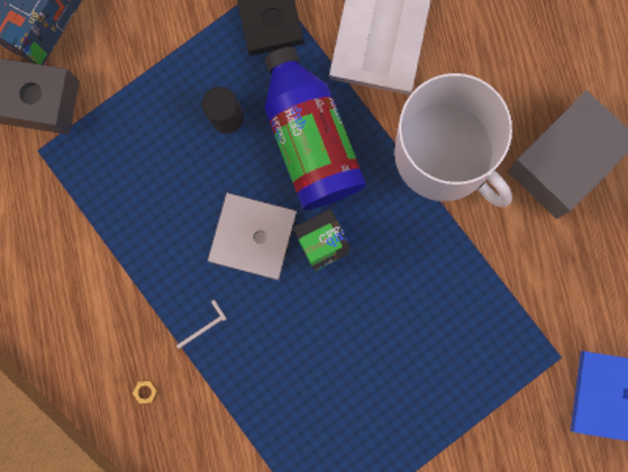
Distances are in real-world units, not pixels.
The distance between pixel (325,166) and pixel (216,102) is 5 inches.
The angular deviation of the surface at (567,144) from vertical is 90 degrees.
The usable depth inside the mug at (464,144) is 4 inches.
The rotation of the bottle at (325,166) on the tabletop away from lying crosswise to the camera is 69 degrees.
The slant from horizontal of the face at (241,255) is 0 degrees.
